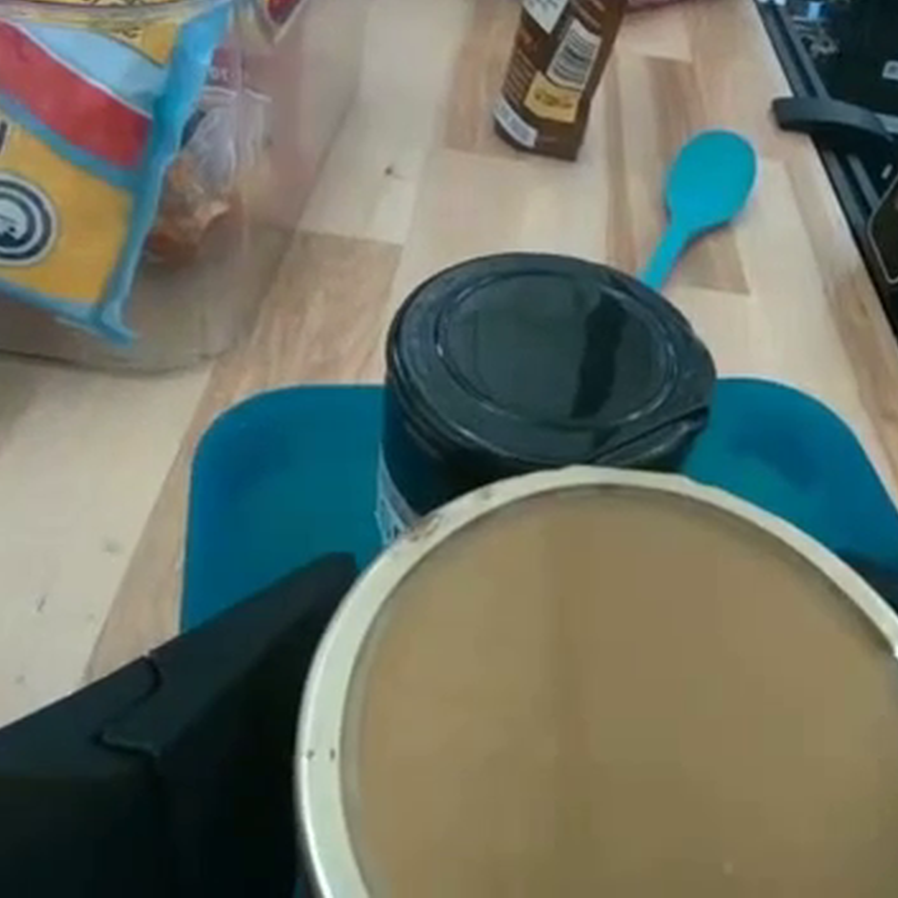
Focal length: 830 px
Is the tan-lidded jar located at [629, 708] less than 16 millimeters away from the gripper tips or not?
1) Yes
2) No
2
